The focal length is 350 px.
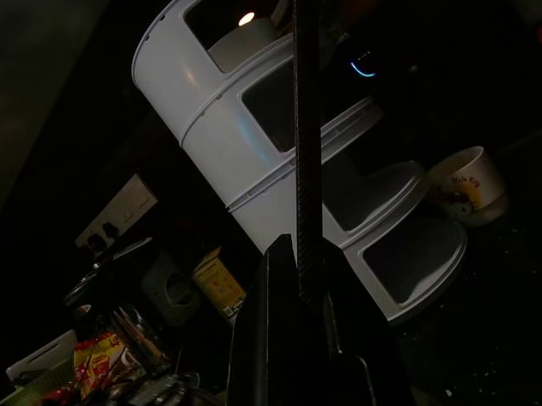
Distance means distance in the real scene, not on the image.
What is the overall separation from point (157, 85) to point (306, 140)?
0.373 metres

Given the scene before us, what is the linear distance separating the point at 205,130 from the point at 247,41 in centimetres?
12.1

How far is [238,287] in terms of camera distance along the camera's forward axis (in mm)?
692

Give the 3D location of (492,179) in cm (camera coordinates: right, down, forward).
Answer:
(27.5, -2.9, 43.1)

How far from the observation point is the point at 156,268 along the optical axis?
25.75 inches

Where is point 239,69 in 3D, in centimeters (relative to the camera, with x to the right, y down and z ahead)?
(-3.3, -13.7, 35.6)

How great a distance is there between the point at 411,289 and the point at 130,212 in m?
0.650

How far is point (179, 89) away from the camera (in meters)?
0.384

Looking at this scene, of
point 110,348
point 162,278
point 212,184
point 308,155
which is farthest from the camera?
point 110,348

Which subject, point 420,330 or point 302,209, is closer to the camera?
point 302,209

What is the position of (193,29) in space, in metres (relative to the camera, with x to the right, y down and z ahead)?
(-0.082, -0.184, 0.366)

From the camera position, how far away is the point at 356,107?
1.269 feet

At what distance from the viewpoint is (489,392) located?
0.811ft

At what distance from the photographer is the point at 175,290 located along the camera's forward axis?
657mm

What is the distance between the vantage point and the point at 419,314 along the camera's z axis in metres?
0.376

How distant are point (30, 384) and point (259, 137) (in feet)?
3.228

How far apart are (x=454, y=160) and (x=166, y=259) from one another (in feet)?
1.711

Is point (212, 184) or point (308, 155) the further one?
point (212, 184)

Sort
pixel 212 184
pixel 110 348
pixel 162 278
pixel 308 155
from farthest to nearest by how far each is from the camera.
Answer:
pixel 110 348 → pixel 162 278 → pixel 212 184 → pixel 308 155

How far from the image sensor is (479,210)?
43.6 centimetres

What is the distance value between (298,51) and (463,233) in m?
0.424

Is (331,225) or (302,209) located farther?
(331,225)

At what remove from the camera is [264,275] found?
0.078 m
